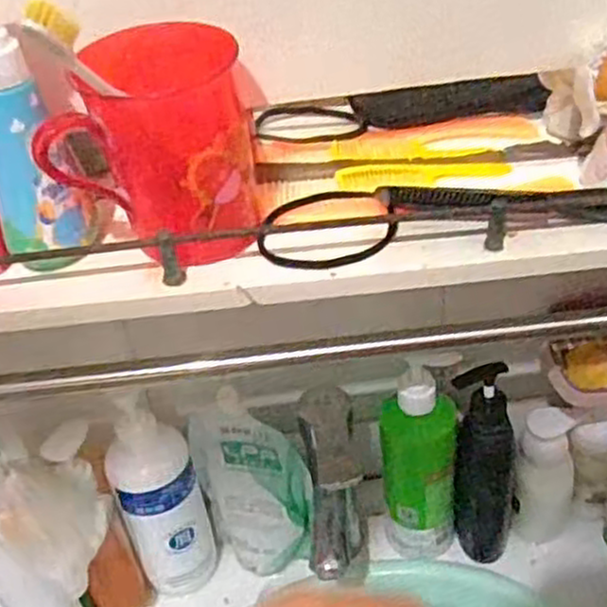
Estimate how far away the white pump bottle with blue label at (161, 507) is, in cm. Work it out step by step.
Endpoints: (127, 397), (188, 593)
True size ≈ 16.8 cm
Size in pixels = √((188 - 127)² + (593 - 397)²) = 205 px
Focal length ≈ 760 px
Depth = focal length · true size / size in pixels = 760 · 16.8 / 205 = 62.3 cm
